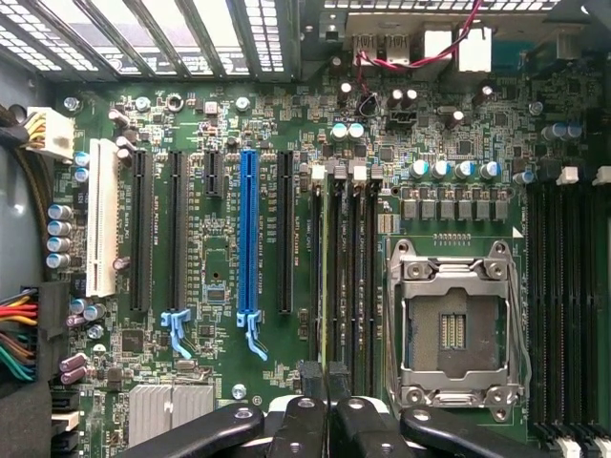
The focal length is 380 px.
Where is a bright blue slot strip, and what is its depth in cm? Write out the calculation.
Pixel: (248, 238)
Edge pixels: (243, 150), (253, 352)
Size in pixels = sqrt((253 - 243)**2 + (352 - 150)**2) = 202 px
Actual size ~ 11.0 cm
Depth = focal length * actual size / size in pixels = 380 * 11.0 / 202 = 20.7 cm
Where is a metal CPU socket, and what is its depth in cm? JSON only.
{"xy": [457, 329], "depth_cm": 21.3}
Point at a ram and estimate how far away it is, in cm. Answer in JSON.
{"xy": [325, 276], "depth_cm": 21.3}
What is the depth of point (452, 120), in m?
0.21
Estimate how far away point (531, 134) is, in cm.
21.8
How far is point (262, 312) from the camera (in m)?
0.21
